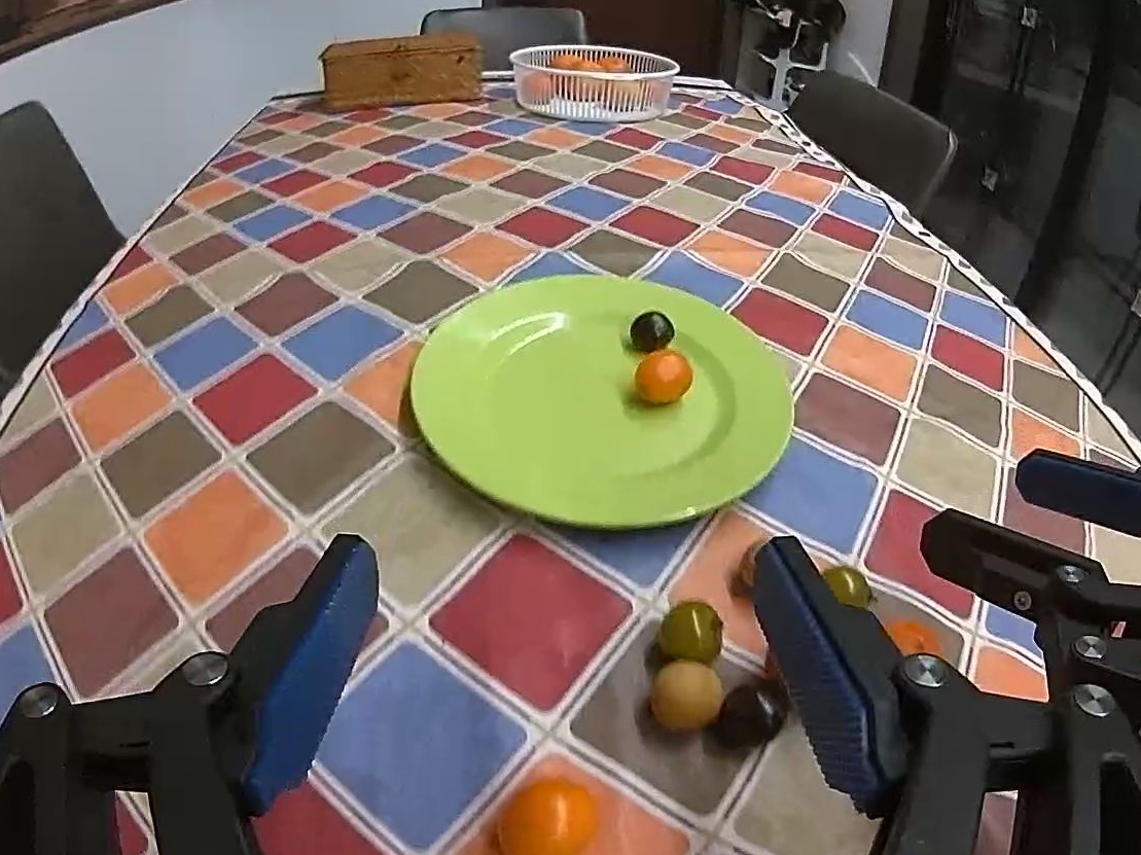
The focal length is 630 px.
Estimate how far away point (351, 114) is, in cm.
87.8
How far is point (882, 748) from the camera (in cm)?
6.4
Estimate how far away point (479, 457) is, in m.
0.313
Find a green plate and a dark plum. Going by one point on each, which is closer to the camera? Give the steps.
Green plate: pixel (532, 433), depth ≈ 34.5 cm
Dark plum: pixel (652, 330), depth ≈ 39.7 cm
Depths: 34.5 < 39.7
Answer: green plate
